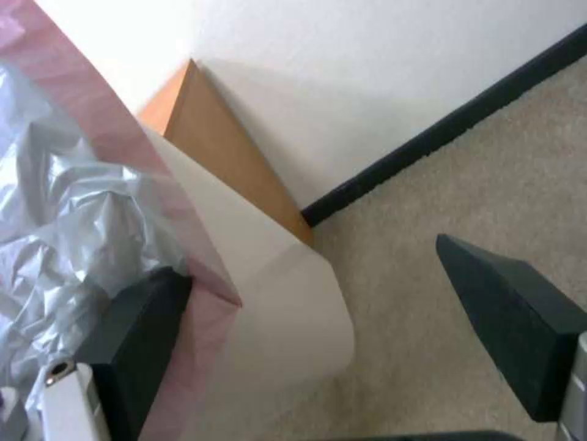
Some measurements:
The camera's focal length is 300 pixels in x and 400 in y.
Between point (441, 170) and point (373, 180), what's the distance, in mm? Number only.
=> 153
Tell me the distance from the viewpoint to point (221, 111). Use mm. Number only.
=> 590
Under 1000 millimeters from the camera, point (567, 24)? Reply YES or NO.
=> YES
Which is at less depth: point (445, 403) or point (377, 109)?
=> point (445, 403)
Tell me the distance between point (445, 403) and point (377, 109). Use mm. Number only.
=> 436
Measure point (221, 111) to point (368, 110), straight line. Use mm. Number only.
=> 306
